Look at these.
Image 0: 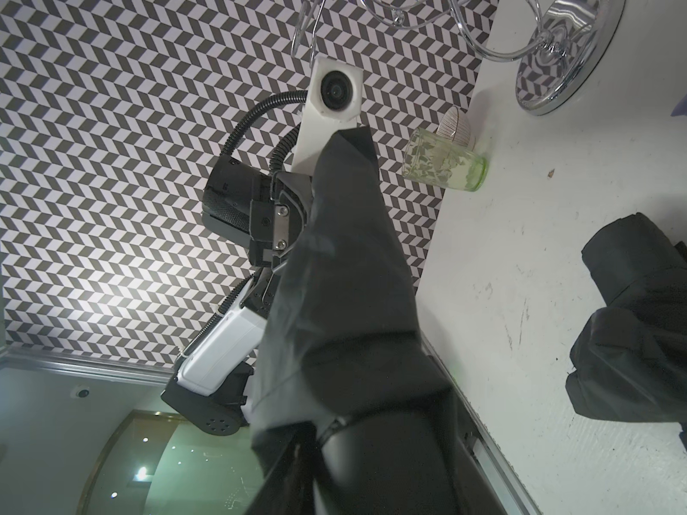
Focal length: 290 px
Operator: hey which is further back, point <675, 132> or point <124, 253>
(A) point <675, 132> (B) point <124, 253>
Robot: (B) point <124, 253>
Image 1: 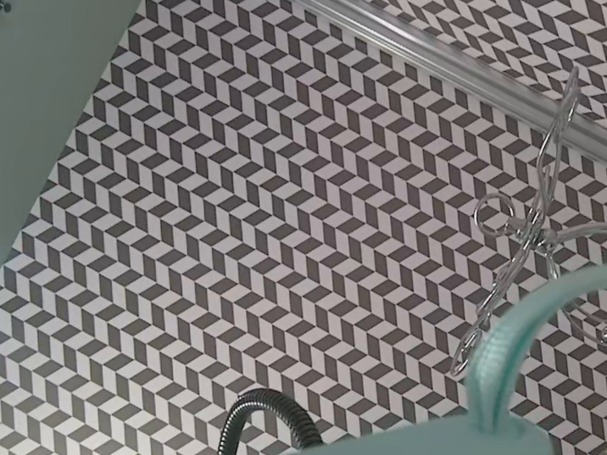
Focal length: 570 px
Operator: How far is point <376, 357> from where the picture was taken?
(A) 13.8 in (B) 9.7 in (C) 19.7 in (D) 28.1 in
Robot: (D) 28.1 in
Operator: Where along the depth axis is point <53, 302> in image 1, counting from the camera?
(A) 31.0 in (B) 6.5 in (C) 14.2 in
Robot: (A) 31.0 in
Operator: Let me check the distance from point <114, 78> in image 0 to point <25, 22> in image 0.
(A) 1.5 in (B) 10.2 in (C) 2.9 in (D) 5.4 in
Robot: (D) 5.4 in
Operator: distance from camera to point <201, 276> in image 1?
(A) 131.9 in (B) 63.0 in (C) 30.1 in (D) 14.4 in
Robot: (C) 30.1 in
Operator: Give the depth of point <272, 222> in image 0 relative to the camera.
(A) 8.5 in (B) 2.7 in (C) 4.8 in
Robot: (A) 8.5 in
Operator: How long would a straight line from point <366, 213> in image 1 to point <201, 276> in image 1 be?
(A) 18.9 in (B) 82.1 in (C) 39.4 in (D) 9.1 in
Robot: (D) 9.1 in
